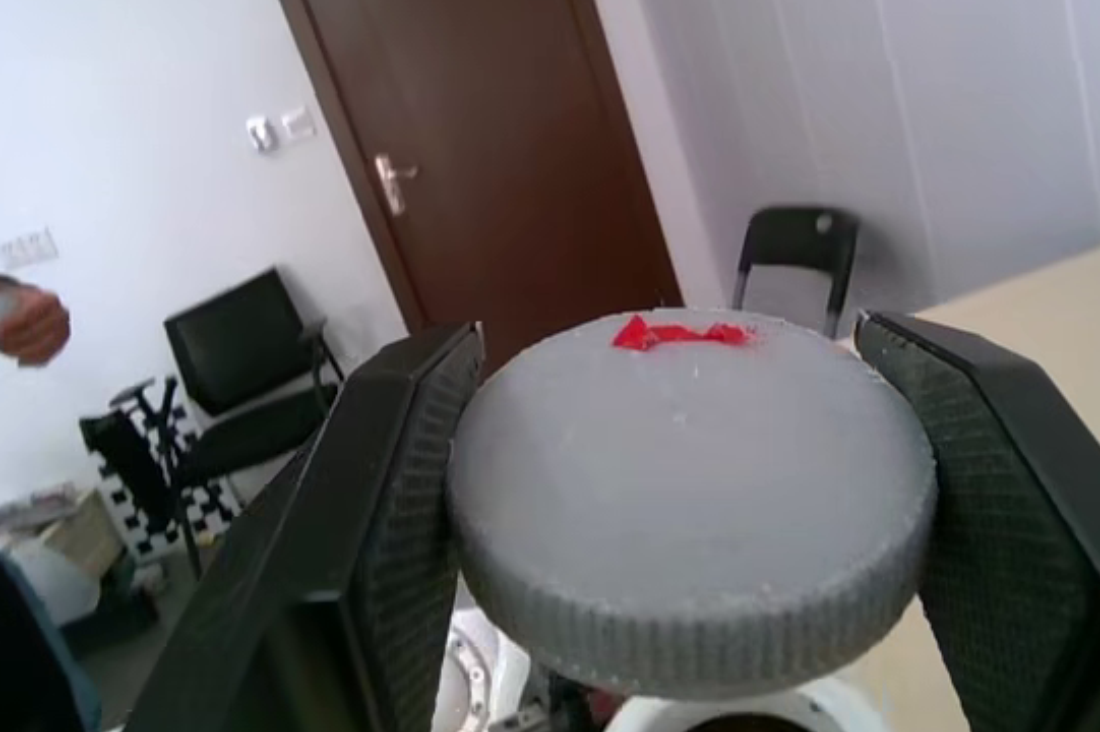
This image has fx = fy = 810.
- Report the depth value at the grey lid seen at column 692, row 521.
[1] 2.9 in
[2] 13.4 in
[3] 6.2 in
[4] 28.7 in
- 1
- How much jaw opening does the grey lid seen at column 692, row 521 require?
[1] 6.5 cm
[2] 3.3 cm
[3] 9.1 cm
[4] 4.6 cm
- 4
